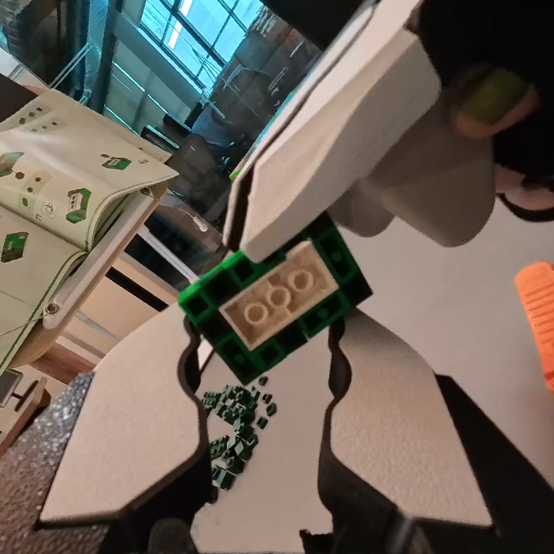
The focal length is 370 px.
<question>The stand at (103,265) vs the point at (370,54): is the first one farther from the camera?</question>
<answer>Yes</answer>
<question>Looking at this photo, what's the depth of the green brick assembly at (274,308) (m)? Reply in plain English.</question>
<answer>I'd estimate 0.103 m.</answer>
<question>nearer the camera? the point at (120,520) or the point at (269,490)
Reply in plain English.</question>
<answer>The point at (120,520) is in front.</answer>
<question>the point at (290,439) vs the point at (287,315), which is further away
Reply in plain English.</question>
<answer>The point at (290,439) is more distant.</answer>
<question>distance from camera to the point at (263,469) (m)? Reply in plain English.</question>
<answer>Looks like 0.225 m.</answer>
